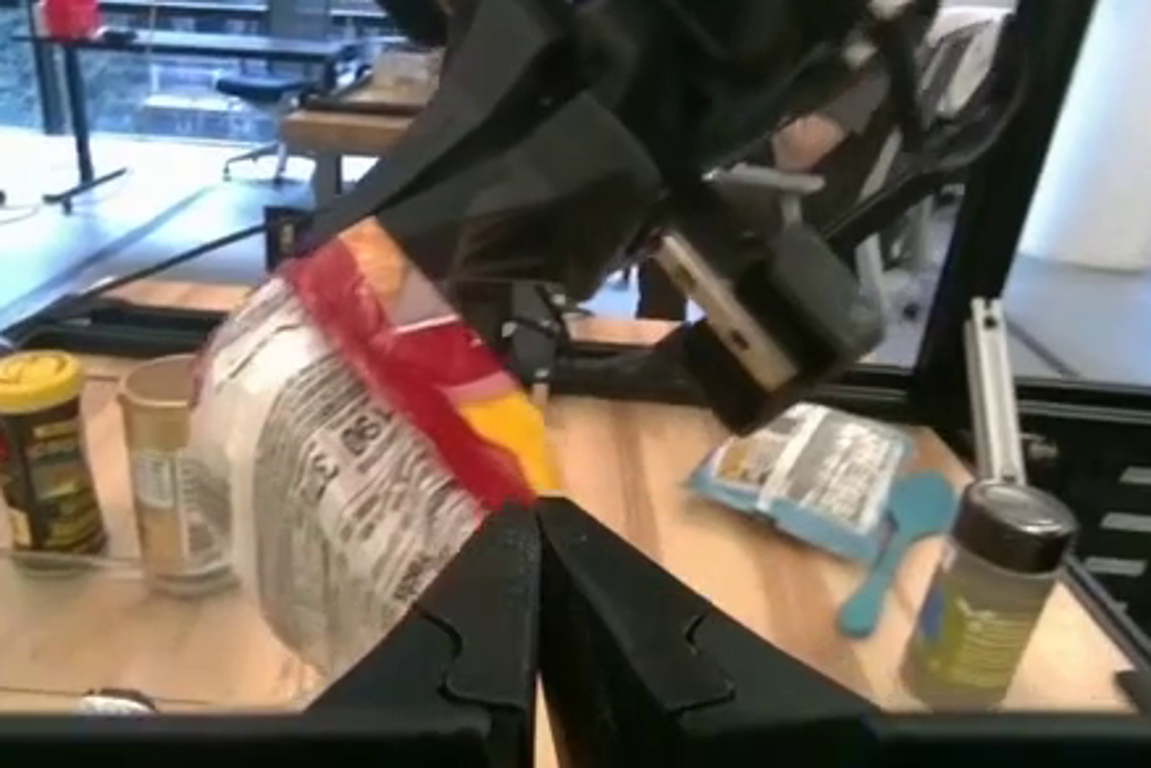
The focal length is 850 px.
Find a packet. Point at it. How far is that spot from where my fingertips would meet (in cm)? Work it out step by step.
Where the fingertips would meet: pixel (544, 530), depth ≈ 11.0 cm
Packet: pixel (808, 474), depth ≈ 51.5 cm
Forward = object depth - fingertip depth = 51.5 - 11.0 = 40.5 cm
Right of the fingertips ≈ 19.8 cm
Down from the fingertips ≈ 3.7 cm
Straight-line distance = sqrt(forward^2 + right^2 + down^2) = sqrt(40.5^2 + 19.8^2 + 3.7^2) = 45.2 cm
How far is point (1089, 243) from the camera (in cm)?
340.0
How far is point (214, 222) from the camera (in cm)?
405.3
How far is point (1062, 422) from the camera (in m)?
0.649
